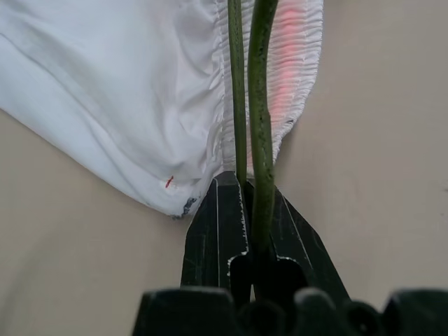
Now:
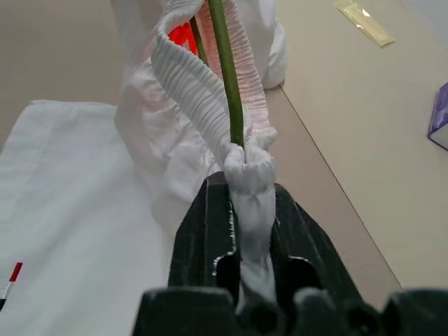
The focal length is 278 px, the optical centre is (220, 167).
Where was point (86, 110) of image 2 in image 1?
out of view
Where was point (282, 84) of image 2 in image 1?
out of view
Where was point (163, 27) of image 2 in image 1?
out of view
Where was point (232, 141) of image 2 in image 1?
moved
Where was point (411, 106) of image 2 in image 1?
out of view
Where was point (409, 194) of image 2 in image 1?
out of view
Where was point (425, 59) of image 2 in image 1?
out of view
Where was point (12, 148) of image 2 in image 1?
out of view
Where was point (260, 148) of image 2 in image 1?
moved
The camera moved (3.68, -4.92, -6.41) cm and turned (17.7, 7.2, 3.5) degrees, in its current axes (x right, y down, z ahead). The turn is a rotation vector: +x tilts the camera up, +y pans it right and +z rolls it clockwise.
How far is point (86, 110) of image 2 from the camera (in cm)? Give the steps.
Match in image 1: out of view, so can't triangulate
Depth by eye ≈ 25.5 cm
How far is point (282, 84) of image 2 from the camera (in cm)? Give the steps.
Match in image 1: out of view, so can't triangulate
Depth by eye ≈ 34.7 cm
